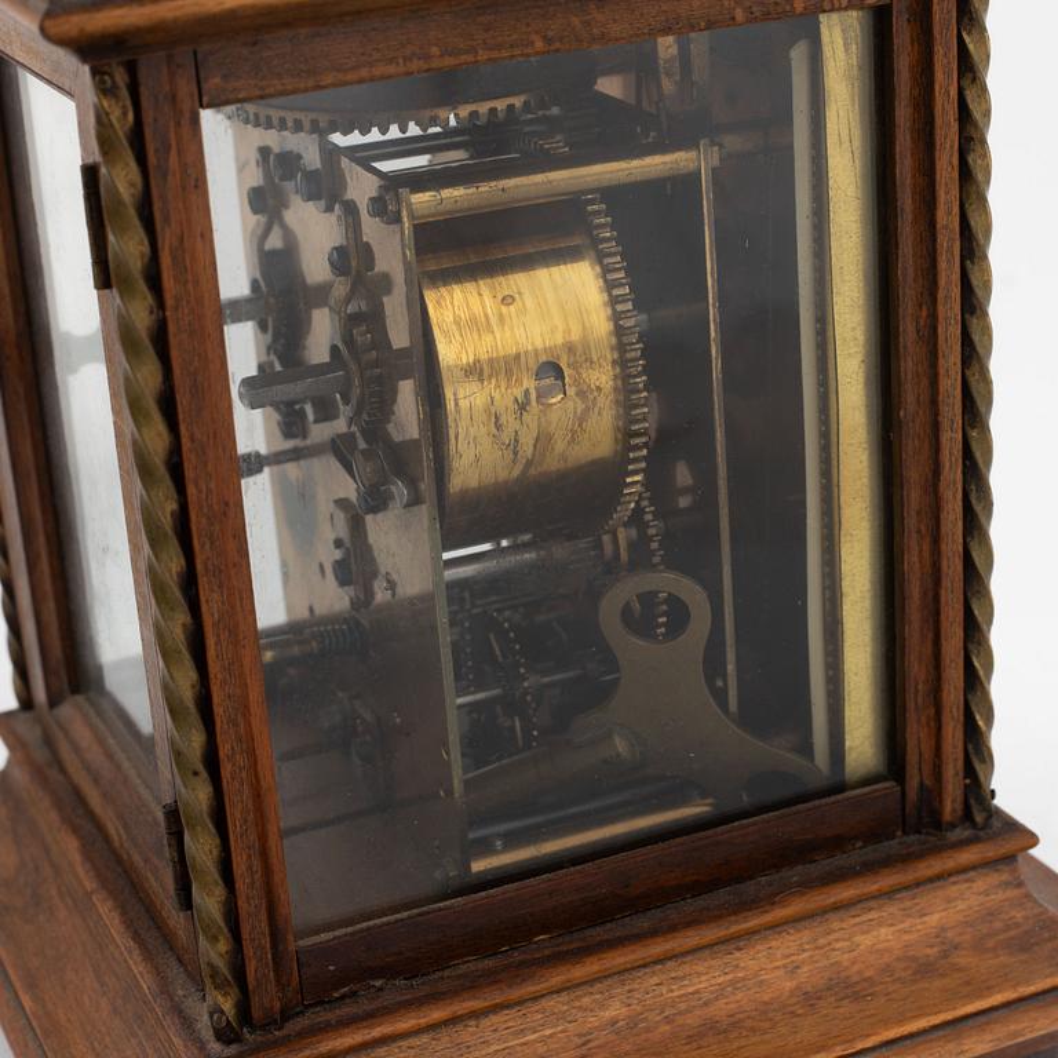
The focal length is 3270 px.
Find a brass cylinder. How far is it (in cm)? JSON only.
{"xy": [524, 374], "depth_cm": 60.1}
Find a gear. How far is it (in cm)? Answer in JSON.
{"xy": [430, 99], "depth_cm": 57.9}
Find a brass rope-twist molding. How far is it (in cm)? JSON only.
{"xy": [168, 539], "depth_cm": 56.3}
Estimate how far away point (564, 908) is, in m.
0.62
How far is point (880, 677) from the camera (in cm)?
64.3
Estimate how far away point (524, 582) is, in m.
0.63
